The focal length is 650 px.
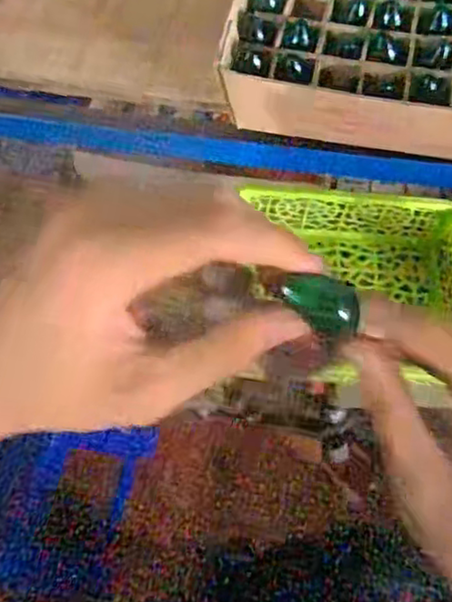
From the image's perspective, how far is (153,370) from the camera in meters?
0.267

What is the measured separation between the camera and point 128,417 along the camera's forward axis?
0.272 m

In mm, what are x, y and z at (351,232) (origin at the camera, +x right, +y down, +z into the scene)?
(162, -90, 823)

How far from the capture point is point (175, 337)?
264 millimetres

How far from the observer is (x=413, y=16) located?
1.127ft

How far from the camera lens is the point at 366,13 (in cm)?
35.0

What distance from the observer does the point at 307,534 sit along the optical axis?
421mm

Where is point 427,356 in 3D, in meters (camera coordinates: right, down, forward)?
(0.078, 0.020, 0.254)

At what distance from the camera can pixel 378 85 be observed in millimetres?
335

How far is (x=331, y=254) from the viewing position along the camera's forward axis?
828 millimetres

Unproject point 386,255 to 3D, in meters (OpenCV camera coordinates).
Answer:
(0.208, -0.061, 0.827)

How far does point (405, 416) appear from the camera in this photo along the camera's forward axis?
27.5cm
